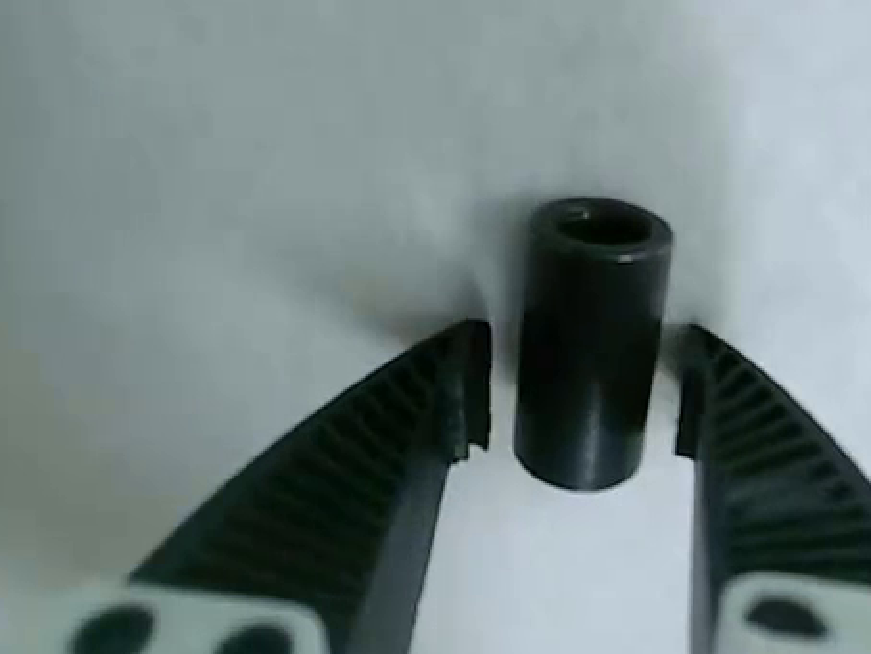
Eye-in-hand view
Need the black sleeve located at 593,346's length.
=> 4 cm
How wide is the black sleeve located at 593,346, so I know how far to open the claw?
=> 2 cm
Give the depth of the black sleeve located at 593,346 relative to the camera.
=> 12 cm
